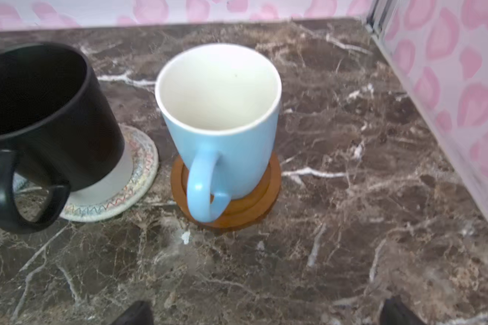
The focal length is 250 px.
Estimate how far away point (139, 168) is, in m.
0.256
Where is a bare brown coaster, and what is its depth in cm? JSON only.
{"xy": [248, 209], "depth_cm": 23.2}
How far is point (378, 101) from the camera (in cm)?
33.4
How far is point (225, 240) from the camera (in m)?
0.227
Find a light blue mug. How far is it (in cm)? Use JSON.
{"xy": [218, 85], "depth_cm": 20.7}
